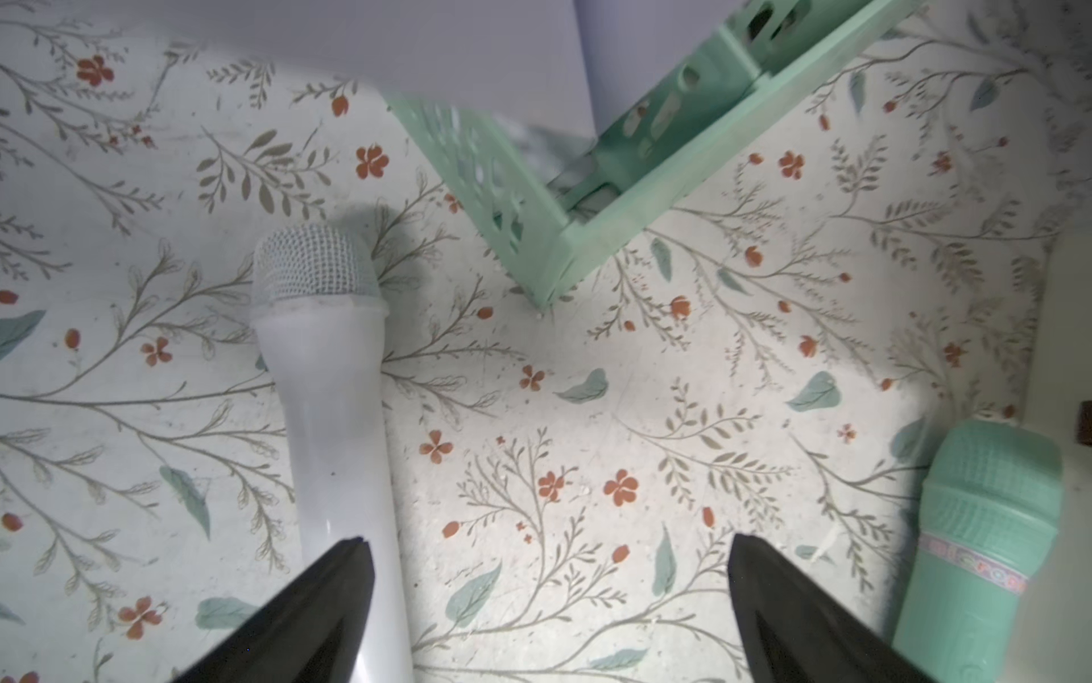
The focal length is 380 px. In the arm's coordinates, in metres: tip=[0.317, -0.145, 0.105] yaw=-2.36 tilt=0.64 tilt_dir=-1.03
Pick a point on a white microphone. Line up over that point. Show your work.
White microphone: pixel (320, 307)
Where the gripper would land: (512, 482)
Gap right in the picture: about -0.075 m
Gap up in the picture: about 0.068 m
Picture right, in the arm's axes = (cos(yaw), sin(yaw)) = (cos(-2.36), sin(-2.36)) = (-0.710, -0.704)
Picture up, in the arm's axes = (-sin(yaw), cos(yaw)) = (0.704, -0.710)
Move = gap right * picture right + gap up * picture up = -0.075 * (-0.710, -0.704) + 0.068 * (0.704, -0.710) = (0.101, 0.005) m
Target = tip + move = (0.317, -0.145) + (0.101, 0.005) = (0.418, -0.140) m
Length of the move = sqrt(0.101^2 + 0.005^2) = 0.101 m
Already lined up (within 0.02 m)? 0.101 >= 0.02, so no
